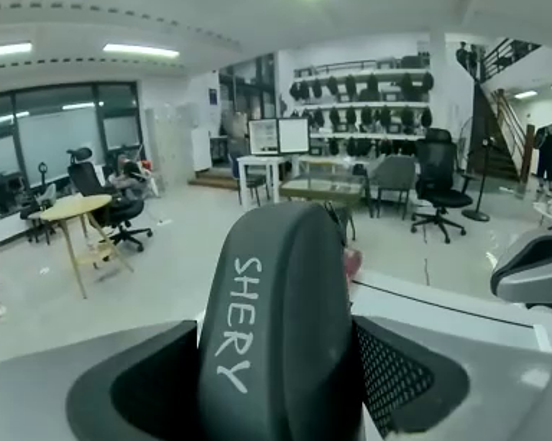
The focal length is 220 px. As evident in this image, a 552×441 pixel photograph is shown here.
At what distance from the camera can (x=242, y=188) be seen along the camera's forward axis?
2.917 m

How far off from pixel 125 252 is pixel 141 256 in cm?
27.2

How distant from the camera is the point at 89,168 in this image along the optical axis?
1881mm

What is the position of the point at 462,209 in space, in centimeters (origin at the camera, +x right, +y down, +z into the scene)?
(269.7, -13.8, 257.3)

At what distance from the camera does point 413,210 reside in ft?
8.889

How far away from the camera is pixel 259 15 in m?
2.431

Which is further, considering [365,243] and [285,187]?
[365,243]

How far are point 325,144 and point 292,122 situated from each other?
2.914 feet

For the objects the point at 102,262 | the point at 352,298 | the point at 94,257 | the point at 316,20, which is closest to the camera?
the point at 352,298

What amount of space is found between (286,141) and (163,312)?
218.9 cm

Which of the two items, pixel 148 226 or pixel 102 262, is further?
pixel 148 226

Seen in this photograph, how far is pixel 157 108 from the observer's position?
4010 millimetres

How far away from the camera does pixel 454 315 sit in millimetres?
303

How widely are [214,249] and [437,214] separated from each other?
2489 mm

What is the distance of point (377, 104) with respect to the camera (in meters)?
2.456

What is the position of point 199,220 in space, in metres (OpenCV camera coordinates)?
(-1.067, 0.005, 2.912)

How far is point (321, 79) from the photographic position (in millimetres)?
2684

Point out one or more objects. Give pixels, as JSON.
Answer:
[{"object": "case", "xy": [270, 316]}]
